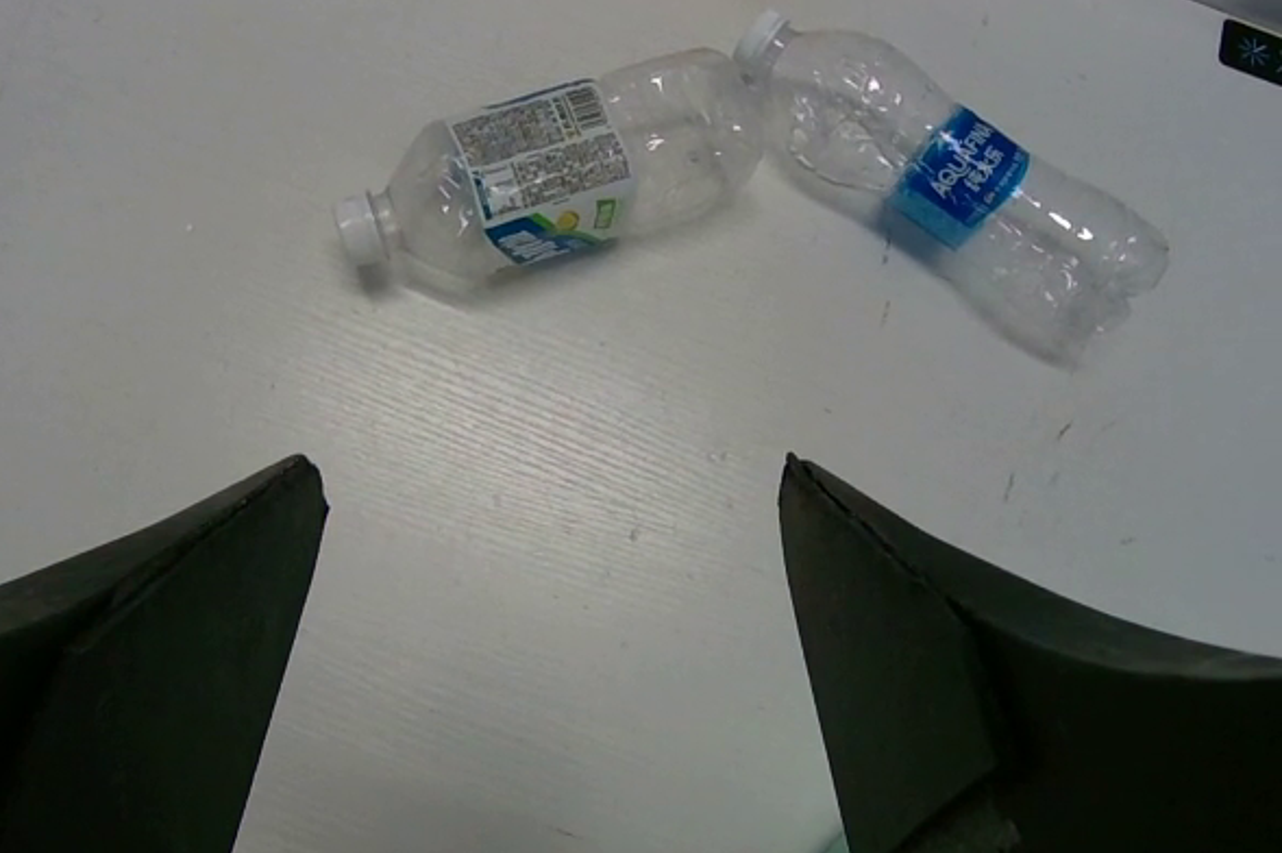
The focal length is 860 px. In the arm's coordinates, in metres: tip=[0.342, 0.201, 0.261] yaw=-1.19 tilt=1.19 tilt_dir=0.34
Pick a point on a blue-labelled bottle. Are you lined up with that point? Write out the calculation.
Blue-labelled bottle: pixel (967, 192)
Where the gripper would land if it went straight down: (525, 579)
Gap right in the picture ~ 0.198 m
Gap up in the picture ~ 0.173 m
Picture right, in the arm's axes = (cos(yaw), sin(yaw)) = (cos(-1.19), sin(-1.19)) = (0.372, -0.928)
Picture up, in the arm's axes = (-sin(yaw), cos(yaw)) = (0.928, 0.372)
Move = gap right * picture right + gap up * picture up = 0.198 * (0.372, -0.928) + 0.173 * (0.928, 0.372) = (0.234, -0.119) m
New position = tip + move = (0.342, 0.201) + (0.234, -0.119) = (0.576, 0.082) m
Distance to move = sqrt(0.234**2 + (-0.119)**2) = 0.263 m
Lined up (within 0.02 m)? 0.263 >= 0.02, so no
